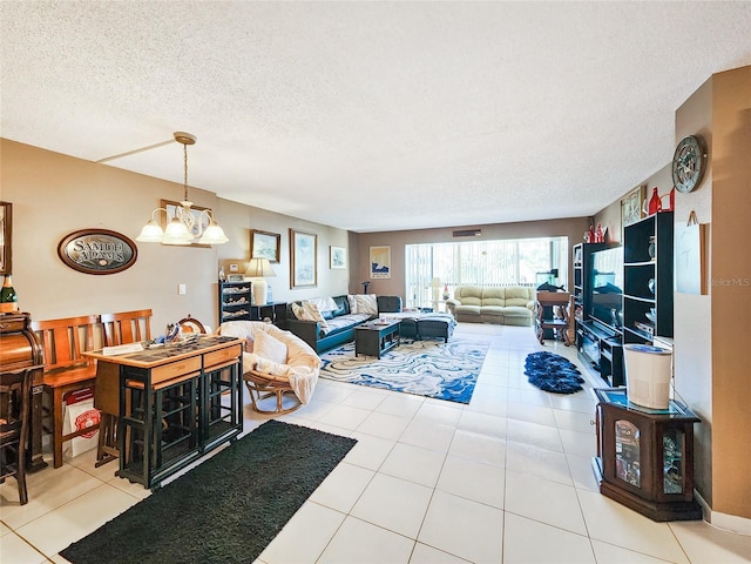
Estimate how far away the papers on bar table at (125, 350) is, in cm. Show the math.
Edges: (102, 352), (143, 346)
Actual size ≈ 31.1 cm
Size in pixels = √((143 - 102)² + (352 - 346)²) = 41 px
Focal length ≈ 300 px
Depth = focal length · actual size / size in pixels = 300 · 31.1 / 41 = 227.6 cm
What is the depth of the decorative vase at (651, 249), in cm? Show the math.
Edges: (651, 235), (651, 260)
Actual size ≈ 25.1 cm
Size in pixels = 260 - 235 = 25 px
Depth = focal length · actual size / size in pixels = 300 · 25.1 / 25 = 301.2 cm
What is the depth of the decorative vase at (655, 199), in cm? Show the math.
Edges: (654, 187), (654, 213)
Actual size ≈ 28.4 cm
Size in pixels = 213 - 187 = 26 px
Depth = focal length · actual size / size in pixels = 300 · 28.4 / 26 = 327.7 cm
